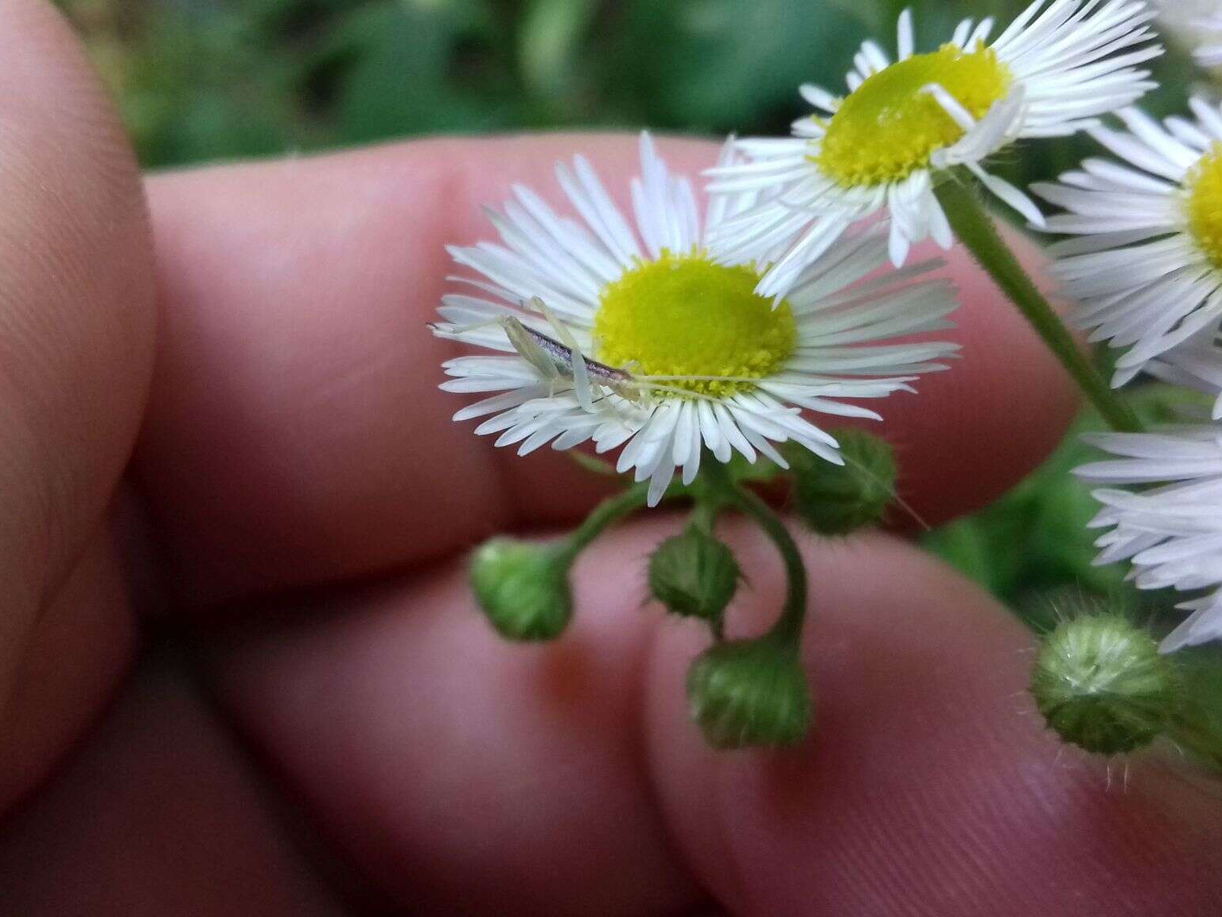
Could you tell me how long the white daisy flower at (672,330) is in the real world, in mm? Answer: 19 mm.
Taking depth into account, what's the distance between the yellow flower center at (908,115) and the yellow disc floret at (693,325), in mm? Answer: 11 mm.
